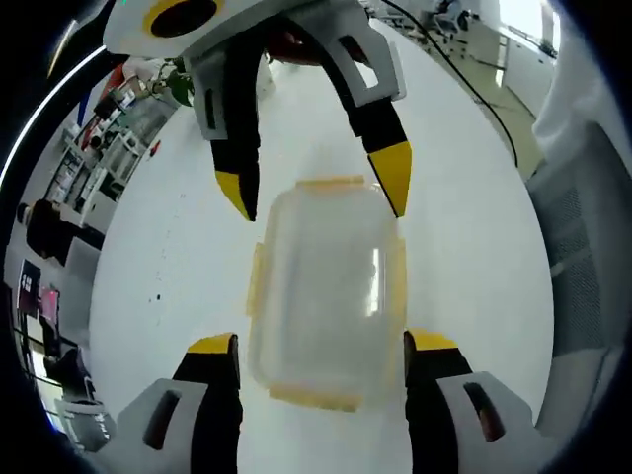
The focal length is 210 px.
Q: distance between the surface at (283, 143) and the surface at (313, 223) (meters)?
0.175
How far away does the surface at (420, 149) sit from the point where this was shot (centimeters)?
25.6
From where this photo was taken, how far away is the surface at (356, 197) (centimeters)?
25.1
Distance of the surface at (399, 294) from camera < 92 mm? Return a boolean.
False
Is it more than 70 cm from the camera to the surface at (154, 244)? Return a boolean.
False
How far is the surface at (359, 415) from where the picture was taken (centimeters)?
15.2
